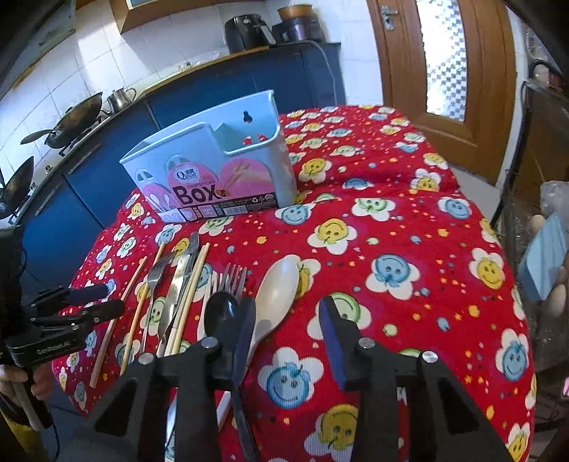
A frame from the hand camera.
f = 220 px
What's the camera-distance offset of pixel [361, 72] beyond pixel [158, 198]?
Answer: 0.80 m.
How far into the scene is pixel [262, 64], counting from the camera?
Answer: 0.74 m.
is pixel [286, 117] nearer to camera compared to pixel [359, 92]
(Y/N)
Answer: Y.
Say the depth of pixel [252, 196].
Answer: 0.21 m.
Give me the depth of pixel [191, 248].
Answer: 0.21 m.
